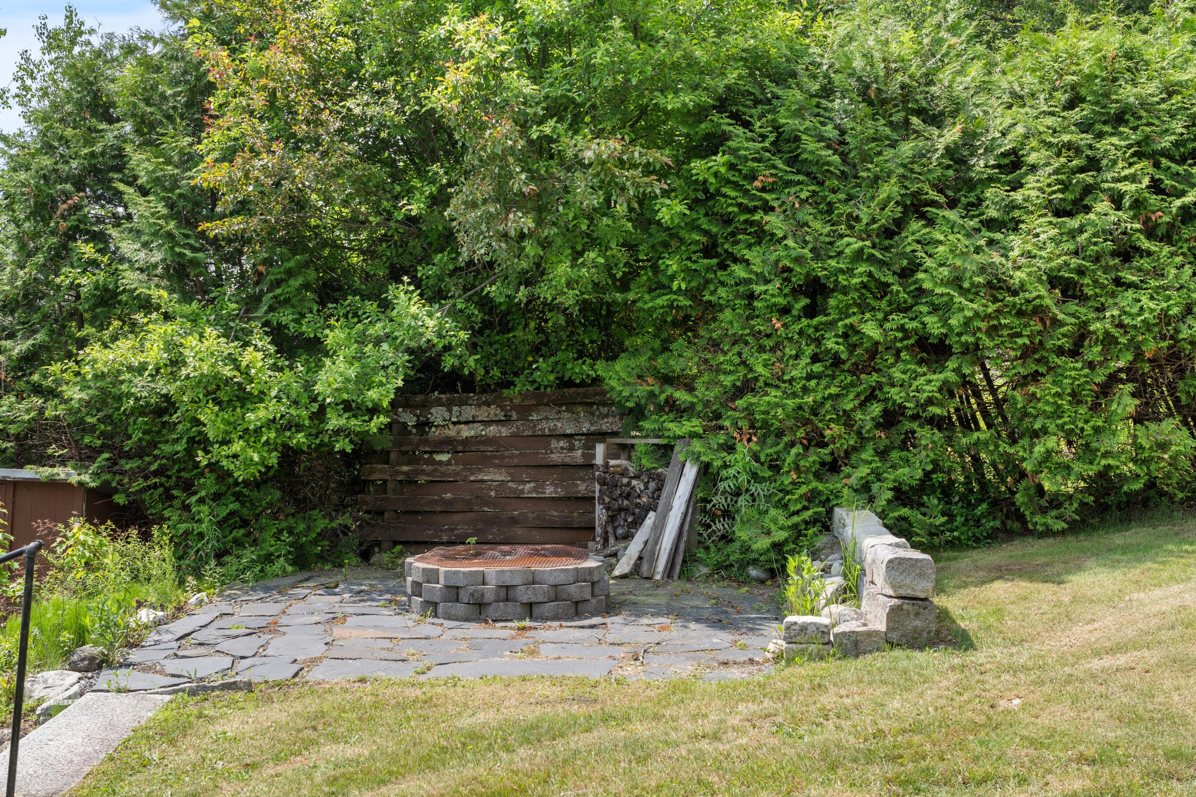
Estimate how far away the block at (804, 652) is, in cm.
636.0
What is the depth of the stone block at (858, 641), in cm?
637.0
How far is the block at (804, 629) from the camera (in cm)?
637.0
